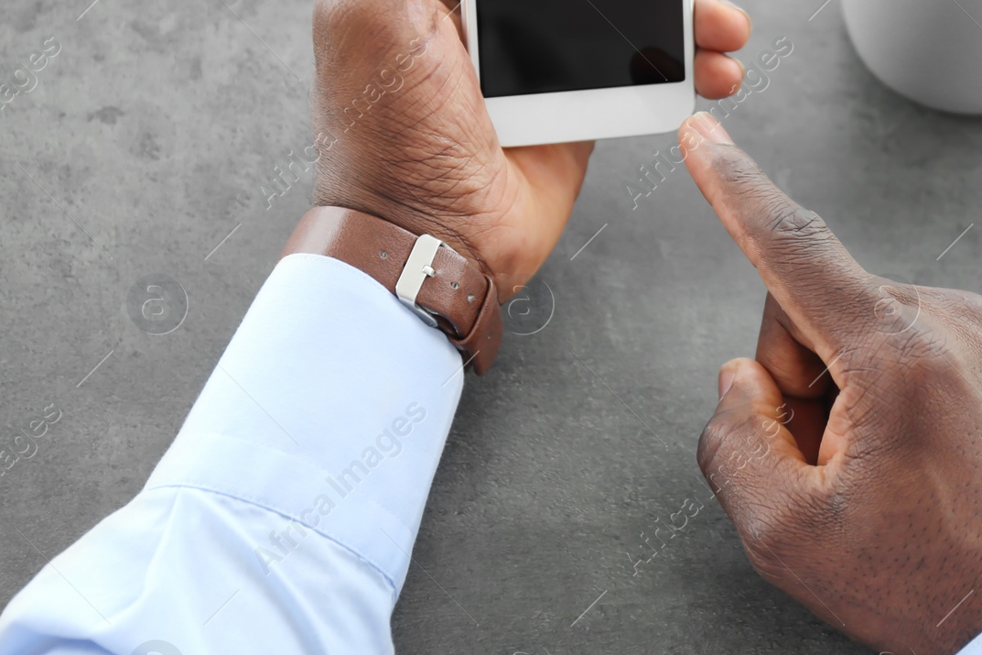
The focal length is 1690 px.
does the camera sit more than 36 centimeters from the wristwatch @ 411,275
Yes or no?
yes
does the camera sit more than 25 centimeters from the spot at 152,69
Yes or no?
yes
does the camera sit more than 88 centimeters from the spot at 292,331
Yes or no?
no
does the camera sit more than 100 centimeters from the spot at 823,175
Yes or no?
no
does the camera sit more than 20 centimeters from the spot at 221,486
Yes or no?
yes
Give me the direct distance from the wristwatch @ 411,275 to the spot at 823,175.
They're about 13.8 centimeters apart.
